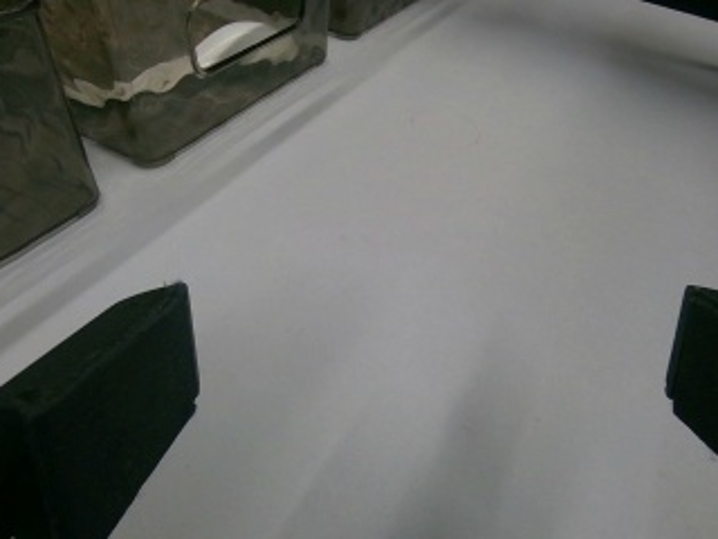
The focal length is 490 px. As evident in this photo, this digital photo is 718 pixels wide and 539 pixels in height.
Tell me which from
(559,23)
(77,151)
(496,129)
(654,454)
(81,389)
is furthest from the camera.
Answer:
(559,23)

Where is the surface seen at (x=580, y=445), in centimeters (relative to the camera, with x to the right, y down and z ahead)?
(7.1, 5.7, 15.2)

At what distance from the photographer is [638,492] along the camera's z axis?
0.14 m

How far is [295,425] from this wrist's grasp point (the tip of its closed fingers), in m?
0.07

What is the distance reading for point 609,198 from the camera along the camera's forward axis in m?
0.24

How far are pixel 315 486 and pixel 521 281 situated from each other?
0.376 feet

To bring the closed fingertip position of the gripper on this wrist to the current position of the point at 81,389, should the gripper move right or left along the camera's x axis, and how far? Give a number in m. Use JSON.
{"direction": "left", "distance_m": 0.051}

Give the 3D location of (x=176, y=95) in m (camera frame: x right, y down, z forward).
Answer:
(-0.079, -0.075, 0.214)

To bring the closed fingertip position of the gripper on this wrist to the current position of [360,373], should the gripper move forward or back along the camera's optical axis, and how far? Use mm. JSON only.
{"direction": "forward", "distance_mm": 51}

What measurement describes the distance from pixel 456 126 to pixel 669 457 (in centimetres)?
19.4

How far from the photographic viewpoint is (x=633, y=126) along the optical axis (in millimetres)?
296

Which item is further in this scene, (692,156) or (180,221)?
(692,156)

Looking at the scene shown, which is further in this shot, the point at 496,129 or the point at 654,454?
the point at 496,129

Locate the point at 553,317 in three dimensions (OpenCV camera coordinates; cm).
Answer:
(7.6, 1.9, 18.7)

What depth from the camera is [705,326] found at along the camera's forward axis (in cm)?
7.3

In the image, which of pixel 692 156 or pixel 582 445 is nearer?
pixel 582 445

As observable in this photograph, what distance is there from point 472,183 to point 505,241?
0.04m

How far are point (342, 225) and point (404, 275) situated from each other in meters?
0.04

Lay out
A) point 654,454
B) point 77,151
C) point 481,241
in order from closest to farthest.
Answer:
point 654,454 → point 77,151 → point 481,241

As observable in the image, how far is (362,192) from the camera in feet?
0.75

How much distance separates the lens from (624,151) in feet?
0.90

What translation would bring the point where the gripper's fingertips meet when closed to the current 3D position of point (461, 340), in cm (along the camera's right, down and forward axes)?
(2.1, 1.8, 6.4)

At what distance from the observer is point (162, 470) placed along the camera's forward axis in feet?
0.46

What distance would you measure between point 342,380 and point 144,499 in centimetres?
6.4

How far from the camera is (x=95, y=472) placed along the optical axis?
65 millimetres

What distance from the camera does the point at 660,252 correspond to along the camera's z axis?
218mm

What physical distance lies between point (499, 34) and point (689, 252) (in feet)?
0.78
